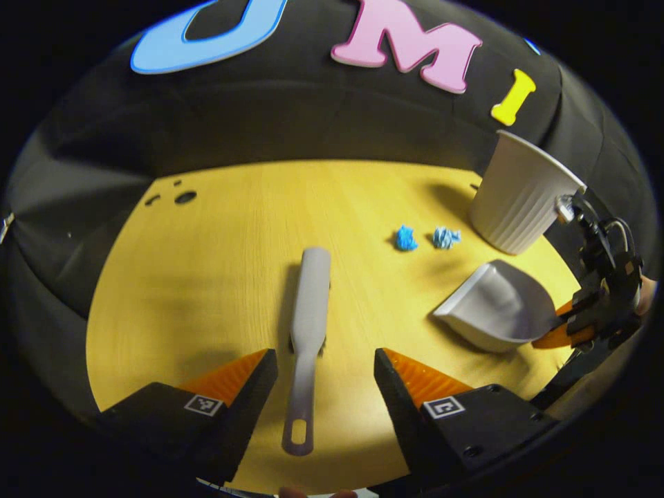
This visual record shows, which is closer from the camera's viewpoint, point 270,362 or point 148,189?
point 270,362

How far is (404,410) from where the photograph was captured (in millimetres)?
70

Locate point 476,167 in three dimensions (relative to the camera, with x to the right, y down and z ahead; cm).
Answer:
(54.2, -34.9, 65.1)

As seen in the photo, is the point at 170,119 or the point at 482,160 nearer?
the point at 170,119

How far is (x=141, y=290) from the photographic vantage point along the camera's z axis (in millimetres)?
222

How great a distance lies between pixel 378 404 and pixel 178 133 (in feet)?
2.093

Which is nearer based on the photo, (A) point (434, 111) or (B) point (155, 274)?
(B) point (155, 274)

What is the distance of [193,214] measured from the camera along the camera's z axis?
1.121ft

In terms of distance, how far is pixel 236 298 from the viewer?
246 mm

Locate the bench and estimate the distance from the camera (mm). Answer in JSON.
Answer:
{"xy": [218, 242], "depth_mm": 305}

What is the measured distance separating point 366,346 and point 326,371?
56 millimetres

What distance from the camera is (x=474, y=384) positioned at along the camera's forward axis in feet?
0.598

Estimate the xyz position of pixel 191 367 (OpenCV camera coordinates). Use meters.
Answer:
(-0.153, 0.146, 0.171)

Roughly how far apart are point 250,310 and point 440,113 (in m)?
0.685

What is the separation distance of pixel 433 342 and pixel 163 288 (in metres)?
0.362

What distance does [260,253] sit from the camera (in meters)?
0.300

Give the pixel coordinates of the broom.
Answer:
(306, 325)

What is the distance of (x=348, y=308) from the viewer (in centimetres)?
25.6

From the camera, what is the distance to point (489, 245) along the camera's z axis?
385mm
